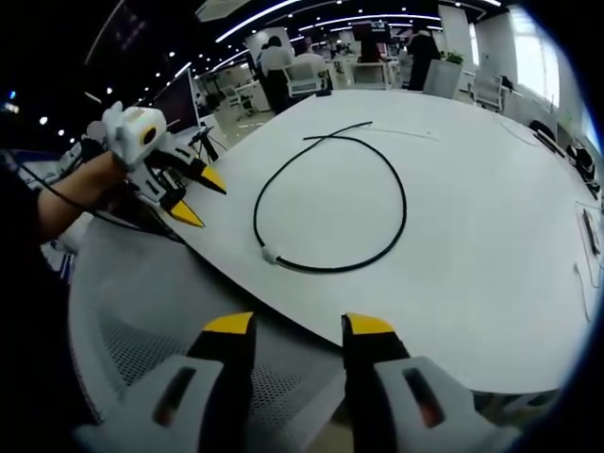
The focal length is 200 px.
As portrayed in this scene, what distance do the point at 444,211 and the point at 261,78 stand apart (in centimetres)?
346.8

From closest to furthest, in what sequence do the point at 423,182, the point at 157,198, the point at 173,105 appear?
the point at 157,198 → the point at 423,182 → the point at 173,105

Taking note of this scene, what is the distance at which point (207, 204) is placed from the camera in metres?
0.50

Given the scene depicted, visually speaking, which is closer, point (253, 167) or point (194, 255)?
point (194, 255)

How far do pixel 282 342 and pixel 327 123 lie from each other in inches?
27.06

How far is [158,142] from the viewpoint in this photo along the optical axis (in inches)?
7.65

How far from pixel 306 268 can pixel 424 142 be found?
47.1 centimetres

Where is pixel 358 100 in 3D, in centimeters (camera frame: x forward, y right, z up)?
(78.3, 26.7, 61.6)

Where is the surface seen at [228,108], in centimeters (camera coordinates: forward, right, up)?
(420.1, -189.6, 312.4)

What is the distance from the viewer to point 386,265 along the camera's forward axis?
0.26 m

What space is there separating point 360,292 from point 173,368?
24.1 centimetres

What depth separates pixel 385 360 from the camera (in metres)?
0.06

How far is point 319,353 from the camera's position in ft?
0.67

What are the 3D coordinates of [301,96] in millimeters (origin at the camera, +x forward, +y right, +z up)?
(2840, -15, 2243)

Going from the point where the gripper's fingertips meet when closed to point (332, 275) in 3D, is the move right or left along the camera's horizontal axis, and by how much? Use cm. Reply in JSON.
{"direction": "right", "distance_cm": 3.9}

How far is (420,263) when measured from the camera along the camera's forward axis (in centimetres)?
24.8

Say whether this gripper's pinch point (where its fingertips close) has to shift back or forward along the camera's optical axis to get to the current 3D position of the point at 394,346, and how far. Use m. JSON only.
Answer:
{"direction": "back", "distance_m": 0.058}

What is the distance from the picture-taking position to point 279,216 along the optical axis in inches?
15.22

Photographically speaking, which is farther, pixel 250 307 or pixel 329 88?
pixel 329 88

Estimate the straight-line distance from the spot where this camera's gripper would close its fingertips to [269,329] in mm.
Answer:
151

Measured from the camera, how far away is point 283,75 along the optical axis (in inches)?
95.07

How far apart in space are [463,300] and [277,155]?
1.875 ft

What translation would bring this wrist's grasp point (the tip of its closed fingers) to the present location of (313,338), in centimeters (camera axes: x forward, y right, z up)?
(10.6, 1.1, -8.0)

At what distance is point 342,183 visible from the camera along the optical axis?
403mm

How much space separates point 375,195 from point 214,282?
33.7cm

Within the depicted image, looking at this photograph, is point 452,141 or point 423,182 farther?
point 452,141

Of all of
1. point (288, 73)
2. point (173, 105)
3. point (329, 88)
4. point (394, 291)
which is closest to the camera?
point (394, 291)
